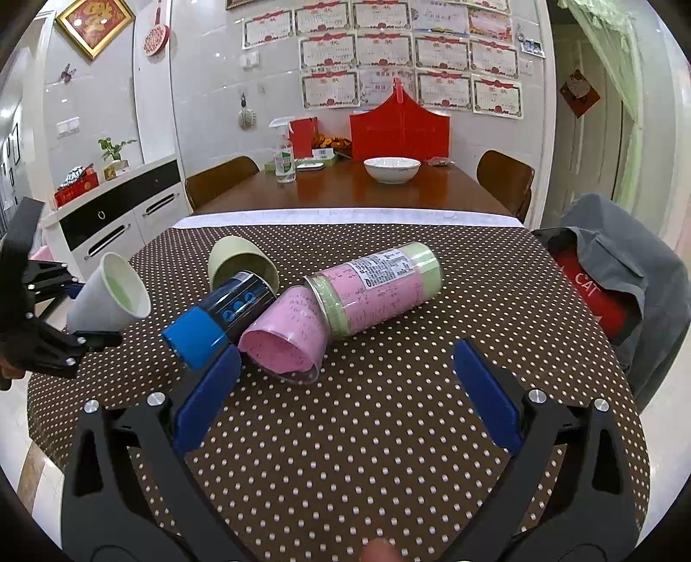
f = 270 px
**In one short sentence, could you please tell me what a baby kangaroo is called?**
A baby kangaroo is called a joey.

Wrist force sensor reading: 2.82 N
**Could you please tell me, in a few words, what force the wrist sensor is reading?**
2.82 N

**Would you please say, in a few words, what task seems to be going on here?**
Picking up and tidying tabletop items

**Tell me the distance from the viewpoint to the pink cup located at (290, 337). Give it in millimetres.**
185 millimetres

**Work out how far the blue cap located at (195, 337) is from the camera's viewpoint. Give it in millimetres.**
187 millimetres

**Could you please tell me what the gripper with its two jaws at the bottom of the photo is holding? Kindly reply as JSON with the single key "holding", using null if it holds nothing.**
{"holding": null}

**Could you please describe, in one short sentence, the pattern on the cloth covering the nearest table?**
The cloth is dark brown with small white dots all over it.

